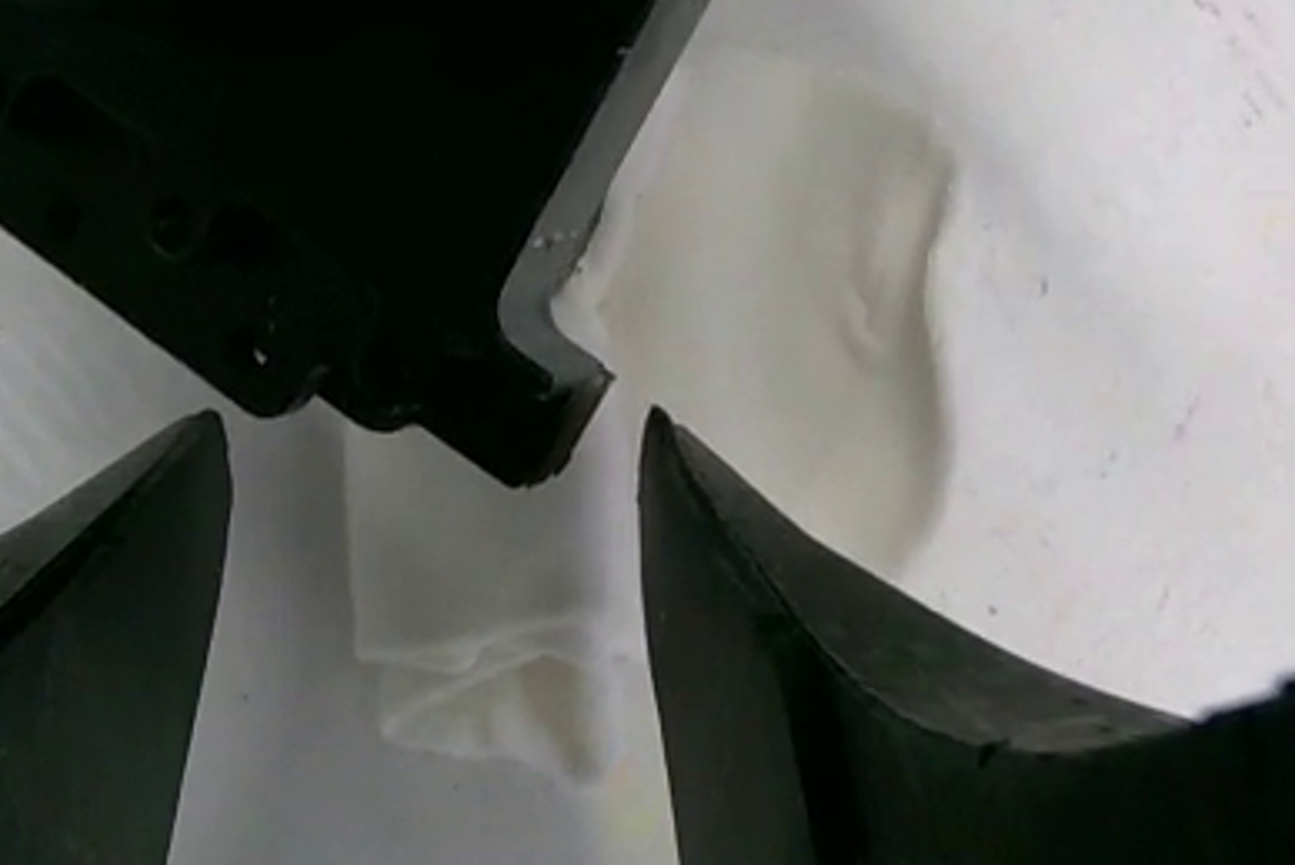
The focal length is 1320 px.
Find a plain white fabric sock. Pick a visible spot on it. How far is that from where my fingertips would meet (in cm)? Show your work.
Where the fingertips would meet: at (427, 447), depth: about 14.9 cm
Plain white fabric sock: at (749, 292), depth: about 21.6 cm
Forward = object depth - fingertip depth = 21.6 - 14.9 = 6.7 cm
Right of the fingertips: about 5.0 cm
Down from the fingertips: about -1.7 cm
Distance = sqrt(forward^2 + right^2 + down^2) = sqrt(6.7^2 + 5.0^2 + (-1.7)^2) = 8.5 cm
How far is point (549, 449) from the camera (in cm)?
9.2
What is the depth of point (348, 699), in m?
0.19
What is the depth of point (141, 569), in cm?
11.0
